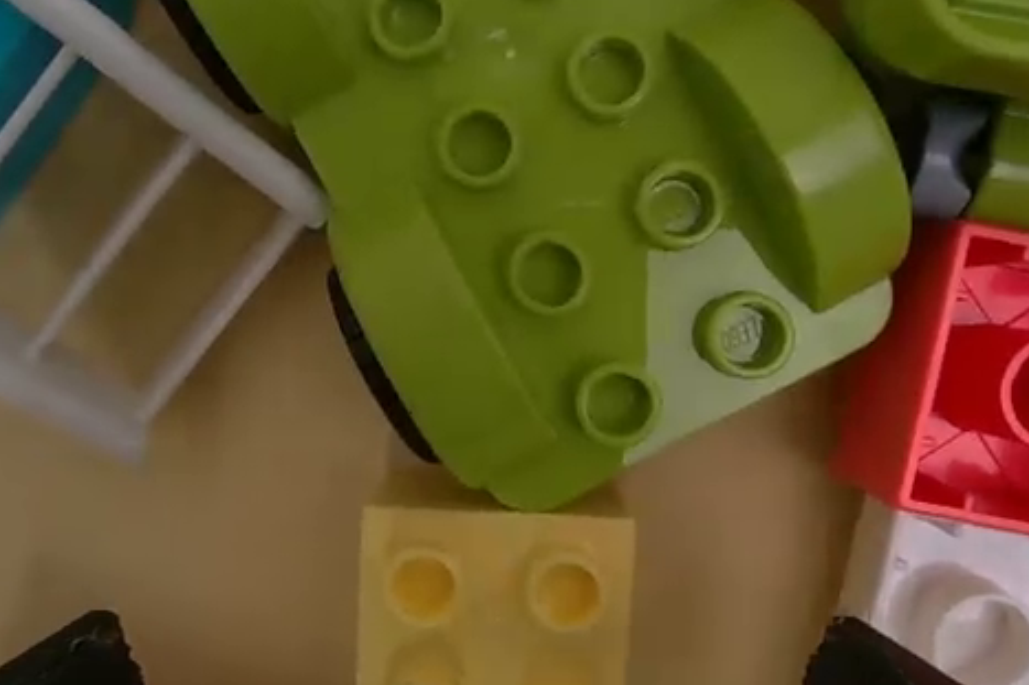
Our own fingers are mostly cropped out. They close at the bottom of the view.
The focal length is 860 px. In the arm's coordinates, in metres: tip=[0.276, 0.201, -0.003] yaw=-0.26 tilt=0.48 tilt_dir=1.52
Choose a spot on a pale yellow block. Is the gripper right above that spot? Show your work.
Pale yellow block: at (492, 668)
Spot straight below the gripper: (475, 640)
Gap right in the image ≈ 0.002 m
Gap up in the image ≈ -0.004 m
Image right, in the arm's axes = (cos(yaw), sin(yaw)) = (cos(-0.26), sin(-0.26)) = (0.966, -0.257)
Image up, in the arm's axes = (-sin(yaw), cos(yaw)) = (0.257, 0.966)
Move = gap right × image right + gap up × image up = 0.002 × (0.966, -0.257) + (-0.004) × (0.257, 0.966) = (0.001, -0.004) m
New position = tip + move = (0.276, 0.201) + (0.001, -0.004) = (0.277, 0.197) m
Length of the move = √(0.001² + (-0.004)²) = 0.004 m
Lined up (within 0.02 m)? 0.004 < 0.02, so yes
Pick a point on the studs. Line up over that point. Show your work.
Studs: at (562, 591)
Spot straight below the gripper: (475, 640)
Gap right in the image ≈ 0.010 m
Gap up in the image ≈ 0.006 m
Image right, in the arm's axes = (cos(yaw), sin(yaw)) = (cos(-0.26), sin(-0.26)) = (0.966, -0.257)
Image up, in the arm's axes = (-sin(yaw), cos(yaw)) = (0.257, 0.966)
Move = gap right × image right + gap up × image up = 0.010 × (0.966, -0.257) + 0.006 × (0.257, 0.966) = (0.011, 0.003) m
New position = tip + move = (0.276, 0.201) + (0.011, 0.003) = (0.287, 0.204) m
Length of the move = √(0.011² + 0.003²) = 0.011 m
Lined up before moving (within 0.02 m)? 0.011 < 0.02, so yes
